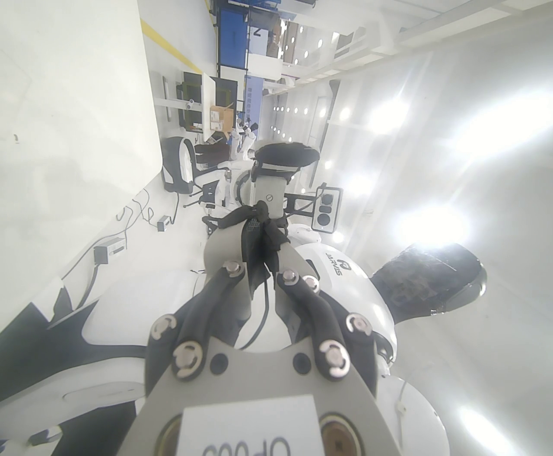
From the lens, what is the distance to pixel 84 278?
1.284 m

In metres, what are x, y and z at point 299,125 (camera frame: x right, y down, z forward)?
(1.136, -3.454, 6.573)

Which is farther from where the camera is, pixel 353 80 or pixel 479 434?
pixel 353 80

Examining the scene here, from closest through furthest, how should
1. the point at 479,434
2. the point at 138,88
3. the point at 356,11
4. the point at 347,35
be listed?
the point at 138,88 < the point at 479,434 < the point at 356,11 < the point at 347,35

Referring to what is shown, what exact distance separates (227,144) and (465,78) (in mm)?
3968

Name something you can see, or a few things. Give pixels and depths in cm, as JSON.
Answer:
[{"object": "black strip", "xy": [259, 242], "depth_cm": 12.4}]

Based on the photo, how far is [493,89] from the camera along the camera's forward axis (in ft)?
9.202

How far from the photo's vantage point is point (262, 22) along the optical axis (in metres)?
4.427

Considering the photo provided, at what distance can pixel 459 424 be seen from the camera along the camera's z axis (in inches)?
100.91

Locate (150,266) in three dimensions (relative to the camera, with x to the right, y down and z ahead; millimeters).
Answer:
(-1341, 463, 2245)

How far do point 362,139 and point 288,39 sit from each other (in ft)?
12.517

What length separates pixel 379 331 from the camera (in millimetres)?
367

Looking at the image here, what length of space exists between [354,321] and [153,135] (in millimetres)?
833

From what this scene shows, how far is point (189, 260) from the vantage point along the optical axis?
3.844 metres

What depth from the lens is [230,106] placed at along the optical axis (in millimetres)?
2677

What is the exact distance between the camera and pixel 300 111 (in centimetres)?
646.9

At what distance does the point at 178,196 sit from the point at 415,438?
3265mm

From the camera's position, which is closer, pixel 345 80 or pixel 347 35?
pixel 347 35
